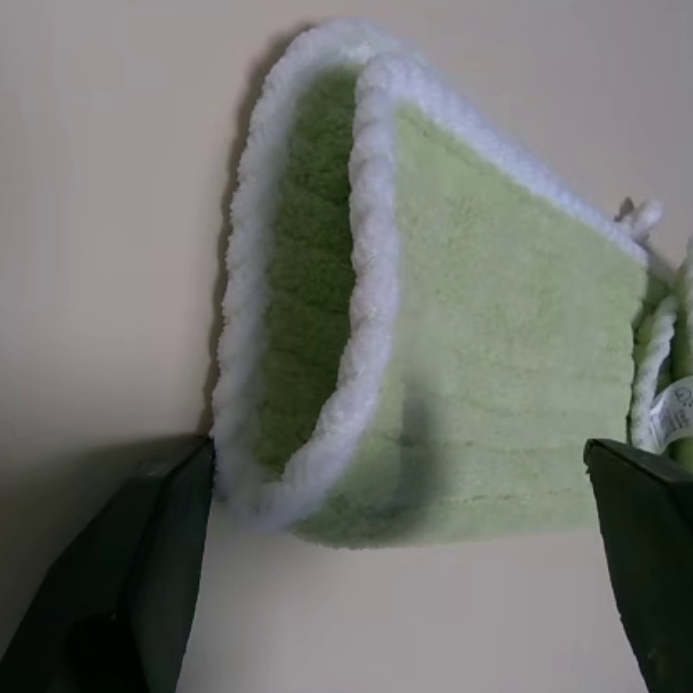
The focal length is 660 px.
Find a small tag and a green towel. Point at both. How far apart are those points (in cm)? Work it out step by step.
Small tag: at (680, 414), depth ≈ 22.7 cm
Green towel: at (441, 323), depth ≈ 14.1 cm
Difference across the image ≈ 10.0 cm
Depth difference = 22.7 - 14.1 = 8.6 cm
Distance = √(difference across the image² + depth difference²) = √(10.0² + 8.6²) = 13.2 cm
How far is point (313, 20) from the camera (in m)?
0.15
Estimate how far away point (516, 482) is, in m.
0.17
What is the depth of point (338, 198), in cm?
13.4
